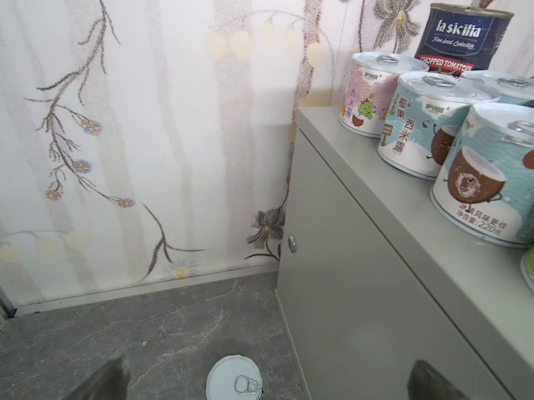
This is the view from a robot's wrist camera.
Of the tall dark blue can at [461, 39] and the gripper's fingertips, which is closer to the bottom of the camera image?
The gripper's fingertips
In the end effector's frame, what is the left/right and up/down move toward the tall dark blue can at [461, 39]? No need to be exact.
Right: 19 cm, up: 10 cm
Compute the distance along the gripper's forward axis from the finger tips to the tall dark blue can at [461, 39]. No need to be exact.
25 cm
